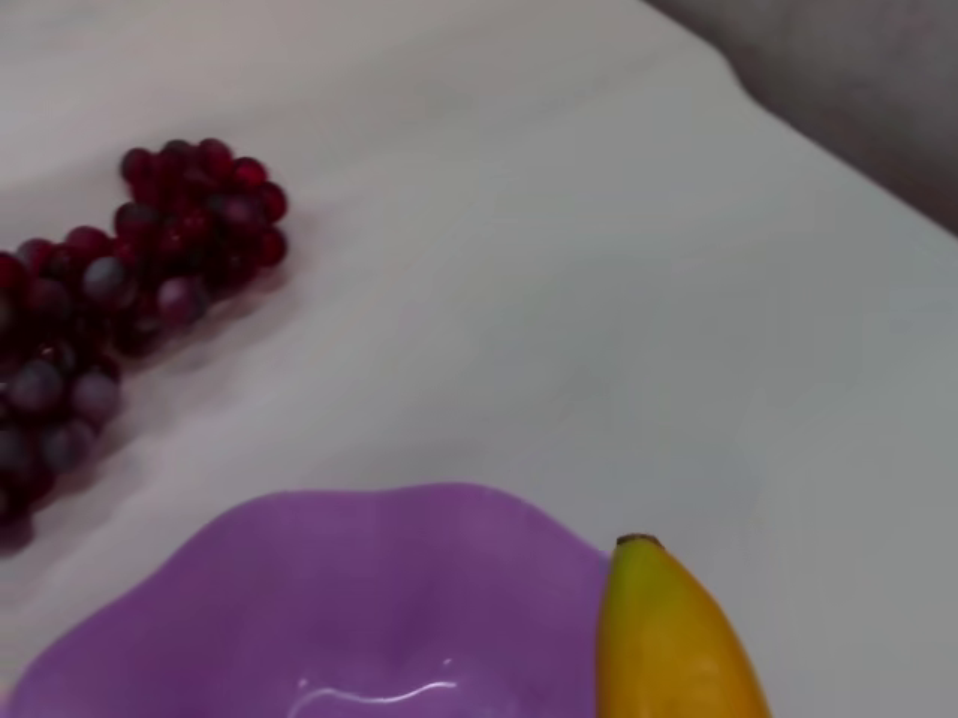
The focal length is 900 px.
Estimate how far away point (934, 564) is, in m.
0.354
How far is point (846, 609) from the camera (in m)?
0.337
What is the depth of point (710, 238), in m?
0.456
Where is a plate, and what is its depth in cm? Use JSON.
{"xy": [331, 599], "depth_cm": 28.9}
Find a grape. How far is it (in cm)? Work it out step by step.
Location: (113, 290)
Endpoints: (92, 301), (125, 268)
Apparent size = √((125 − 92)² + (301 − 268)²) = 47 px
Actual size ≈ 1.7 cm
Depth = focal length × actual size / apparent size = 900 × 1.7 / 47 = 32.6 cm
